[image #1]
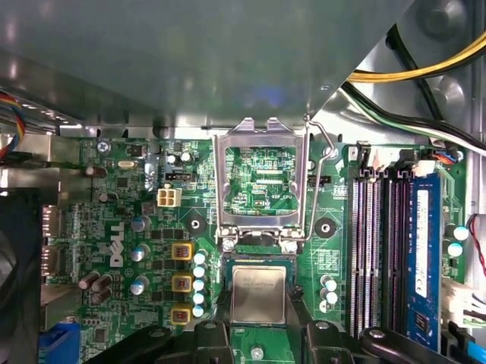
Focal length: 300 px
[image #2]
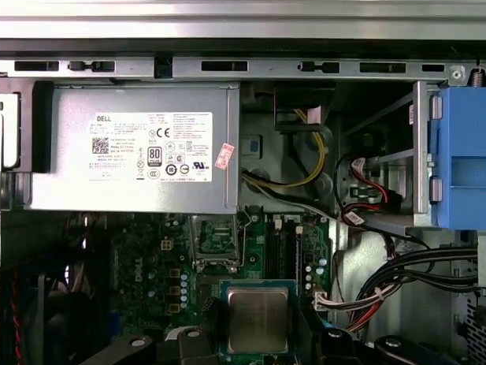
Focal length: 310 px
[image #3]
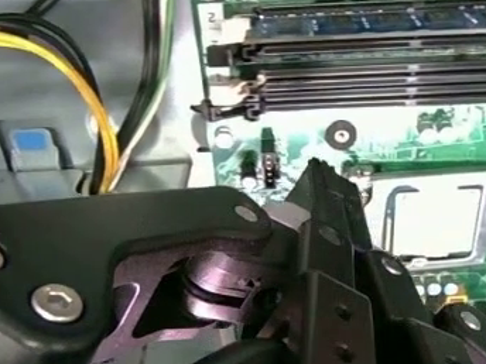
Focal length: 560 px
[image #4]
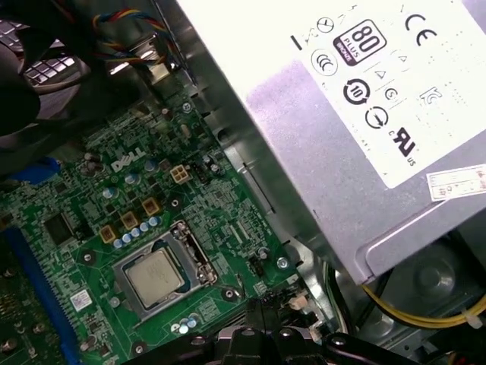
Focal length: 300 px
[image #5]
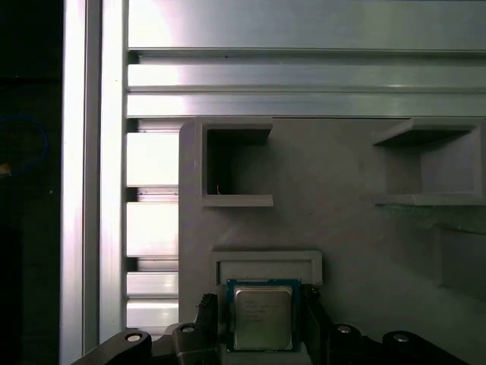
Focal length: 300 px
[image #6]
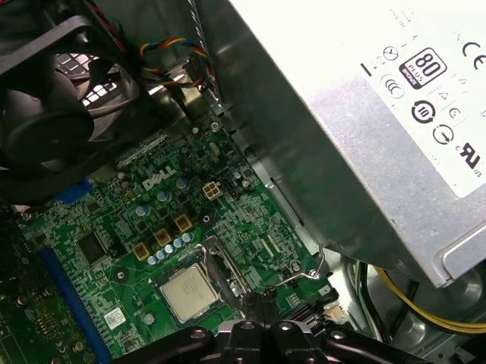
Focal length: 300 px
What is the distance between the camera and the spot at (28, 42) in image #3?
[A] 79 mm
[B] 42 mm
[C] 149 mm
C
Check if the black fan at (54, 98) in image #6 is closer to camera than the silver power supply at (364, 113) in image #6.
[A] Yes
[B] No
B
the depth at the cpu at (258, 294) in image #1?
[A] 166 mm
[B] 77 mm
A
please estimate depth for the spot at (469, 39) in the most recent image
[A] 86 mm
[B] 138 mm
A
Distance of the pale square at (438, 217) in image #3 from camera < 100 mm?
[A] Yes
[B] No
B
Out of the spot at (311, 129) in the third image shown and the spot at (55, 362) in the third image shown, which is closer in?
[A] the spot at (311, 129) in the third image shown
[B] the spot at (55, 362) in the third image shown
B
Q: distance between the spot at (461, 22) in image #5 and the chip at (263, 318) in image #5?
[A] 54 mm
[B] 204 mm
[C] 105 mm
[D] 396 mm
B
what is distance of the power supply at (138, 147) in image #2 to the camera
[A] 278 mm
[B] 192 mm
B
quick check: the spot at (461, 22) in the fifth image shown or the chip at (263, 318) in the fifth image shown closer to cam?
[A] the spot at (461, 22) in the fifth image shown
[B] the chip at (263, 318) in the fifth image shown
B
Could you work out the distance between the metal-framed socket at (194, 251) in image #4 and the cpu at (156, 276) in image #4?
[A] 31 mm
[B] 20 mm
A
